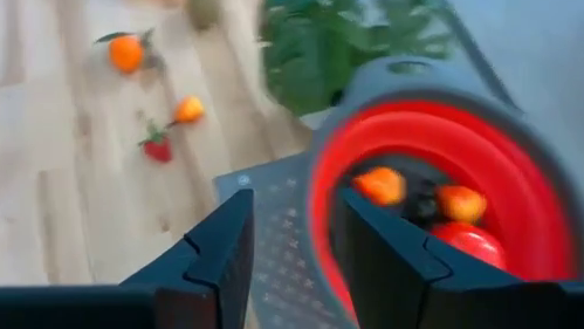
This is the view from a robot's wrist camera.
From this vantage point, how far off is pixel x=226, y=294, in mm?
65mm
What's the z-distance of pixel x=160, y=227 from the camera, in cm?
42.4cm
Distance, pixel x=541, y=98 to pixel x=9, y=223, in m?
2.044m
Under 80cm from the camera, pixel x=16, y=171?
Yes
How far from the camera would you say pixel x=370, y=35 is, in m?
0.297m
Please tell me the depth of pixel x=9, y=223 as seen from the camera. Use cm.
39.6cm
